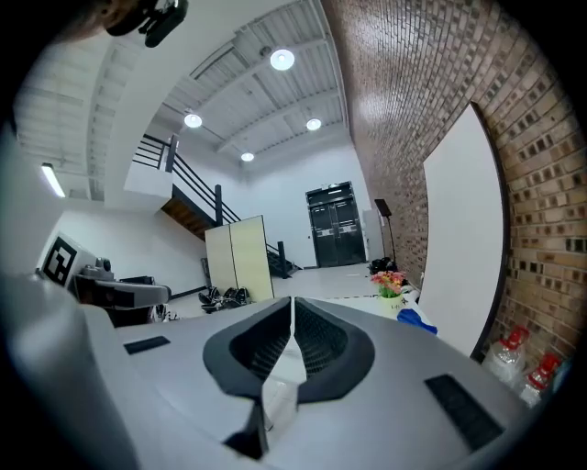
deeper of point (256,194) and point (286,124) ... point (256,194)
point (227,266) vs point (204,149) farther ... point (204,149)
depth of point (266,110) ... 4.13 m
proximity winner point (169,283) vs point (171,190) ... point (171,190)
